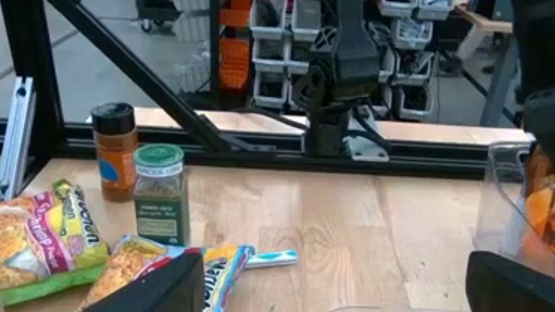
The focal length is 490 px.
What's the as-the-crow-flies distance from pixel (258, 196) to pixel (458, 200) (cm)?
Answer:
about 25.0 centimeters
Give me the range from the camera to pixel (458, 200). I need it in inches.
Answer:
about 23.5 inches
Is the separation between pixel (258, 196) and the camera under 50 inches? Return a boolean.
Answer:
true
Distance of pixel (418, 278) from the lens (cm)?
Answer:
about 46.3 centimeters
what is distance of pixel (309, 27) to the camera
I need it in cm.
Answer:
about 227.1 centimeters
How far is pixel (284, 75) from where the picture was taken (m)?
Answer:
about 2.359 meters
